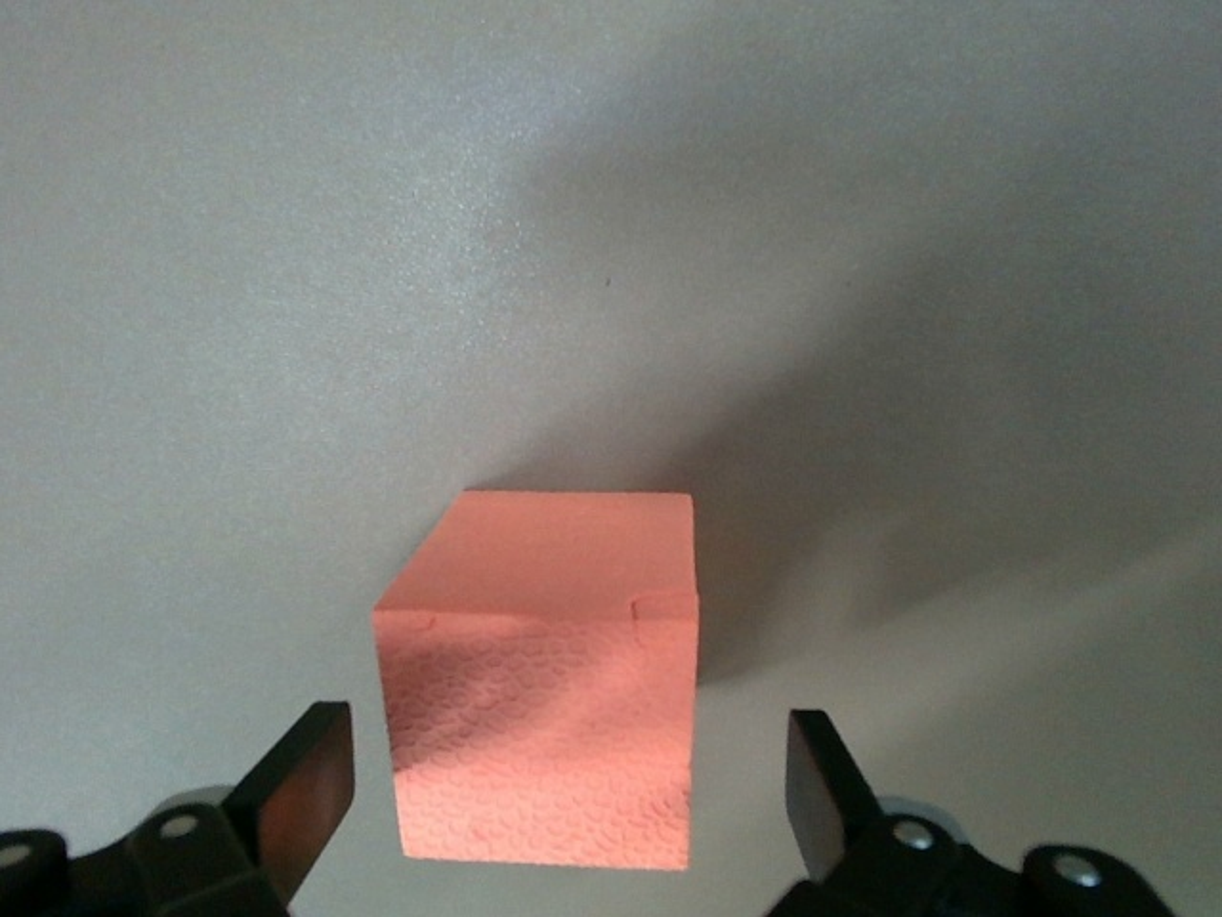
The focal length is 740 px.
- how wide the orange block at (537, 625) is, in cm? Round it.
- I'd put it at 6 cm.
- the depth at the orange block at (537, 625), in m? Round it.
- 0.13 m, roughly.
